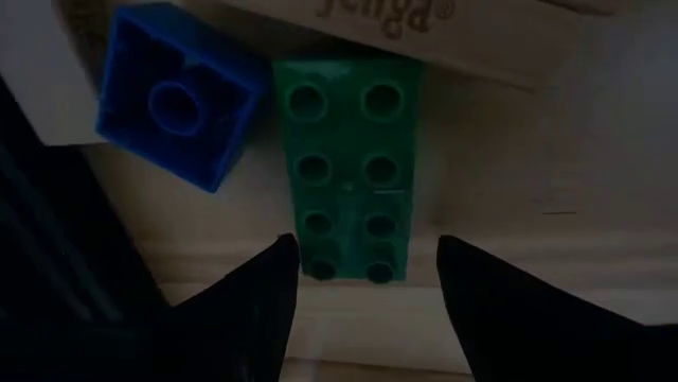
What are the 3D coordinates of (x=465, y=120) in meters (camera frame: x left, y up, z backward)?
(-0.034, 0.020, -0.093)

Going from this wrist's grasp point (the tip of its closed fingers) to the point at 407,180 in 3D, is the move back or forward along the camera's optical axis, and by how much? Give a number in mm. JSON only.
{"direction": "back", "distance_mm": 24}

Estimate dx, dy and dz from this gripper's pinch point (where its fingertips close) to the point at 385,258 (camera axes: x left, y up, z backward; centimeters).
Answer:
(-0.2, 0.1, 1.1)

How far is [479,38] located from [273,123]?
60mm

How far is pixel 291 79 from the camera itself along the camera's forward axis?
0.07m

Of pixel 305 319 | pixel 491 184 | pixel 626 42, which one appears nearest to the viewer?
pixel 626 42

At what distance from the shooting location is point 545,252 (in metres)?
0.11

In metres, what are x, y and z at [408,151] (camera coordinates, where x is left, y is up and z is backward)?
(-0.016, 0.010, -0.082)

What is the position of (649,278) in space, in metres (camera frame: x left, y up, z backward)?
(-0.103, -0.028, -0.113)

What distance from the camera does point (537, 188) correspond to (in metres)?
0.10

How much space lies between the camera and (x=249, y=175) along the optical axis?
112 mm

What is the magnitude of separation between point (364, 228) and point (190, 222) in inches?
2.75

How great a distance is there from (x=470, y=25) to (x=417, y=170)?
4.8cm

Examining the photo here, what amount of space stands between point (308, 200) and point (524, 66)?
0.06 meters

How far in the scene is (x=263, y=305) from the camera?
0.07 m

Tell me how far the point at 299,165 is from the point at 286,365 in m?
0.12

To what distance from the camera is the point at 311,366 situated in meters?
0.17

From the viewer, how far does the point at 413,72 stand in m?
0.07

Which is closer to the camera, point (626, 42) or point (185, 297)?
point (626, 42)

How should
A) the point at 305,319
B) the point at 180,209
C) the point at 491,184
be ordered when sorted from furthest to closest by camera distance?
the point at 305,319, the point at 180,209, the point at 491,184

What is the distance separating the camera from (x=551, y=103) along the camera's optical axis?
0.289ft

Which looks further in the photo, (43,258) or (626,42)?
(43,258)

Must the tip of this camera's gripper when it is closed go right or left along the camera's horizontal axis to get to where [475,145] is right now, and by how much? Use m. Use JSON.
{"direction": "right", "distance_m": 0.028}

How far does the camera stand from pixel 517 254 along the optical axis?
11.5cm

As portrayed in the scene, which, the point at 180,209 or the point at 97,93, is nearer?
the point at 97,93

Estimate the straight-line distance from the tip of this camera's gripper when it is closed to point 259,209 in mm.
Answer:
42

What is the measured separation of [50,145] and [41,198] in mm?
17
